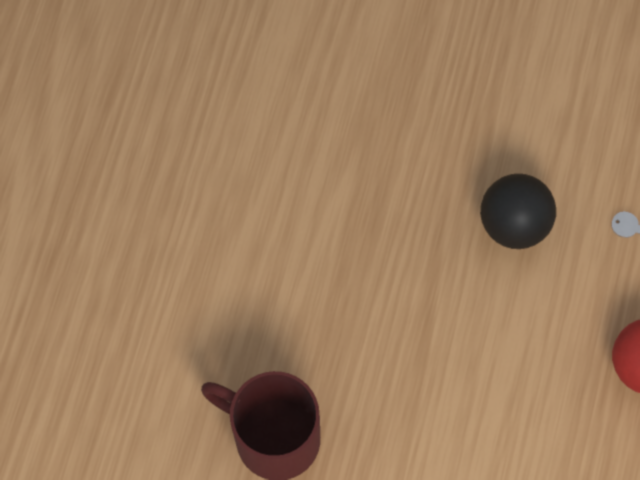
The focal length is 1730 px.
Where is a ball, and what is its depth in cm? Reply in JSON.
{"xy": [518, 211], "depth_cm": 157.7}
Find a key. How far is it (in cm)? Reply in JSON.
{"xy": [625, 225], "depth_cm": 164.0}
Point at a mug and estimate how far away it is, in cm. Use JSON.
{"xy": [271, 423], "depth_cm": 158.0}
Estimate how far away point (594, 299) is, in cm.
162.0
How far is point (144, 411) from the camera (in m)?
1.590
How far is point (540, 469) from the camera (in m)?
1.568
